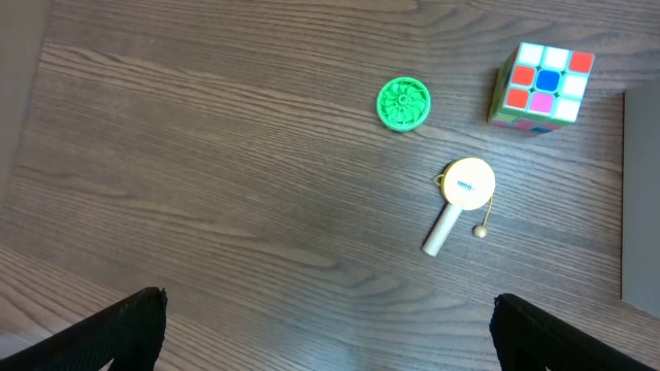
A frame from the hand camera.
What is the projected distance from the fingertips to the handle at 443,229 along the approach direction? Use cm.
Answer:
19.9 centimetres.
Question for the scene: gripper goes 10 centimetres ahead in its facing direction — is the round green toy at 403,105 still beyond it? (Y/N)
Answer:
Y.
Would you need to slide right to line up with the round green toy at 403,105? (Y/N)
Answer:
Y.
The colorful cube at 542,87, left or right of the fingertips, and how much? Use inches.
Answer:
6.7 inches right.
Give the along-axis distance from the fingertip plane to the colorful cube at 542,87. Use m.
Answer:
0.205 metres.
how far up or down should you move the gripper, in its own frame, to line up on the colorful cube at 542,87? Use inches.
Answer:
1.0 inches up.
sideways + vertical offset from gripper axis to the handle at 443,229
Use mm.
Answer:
108 millimetres right / 106 millimetres down.
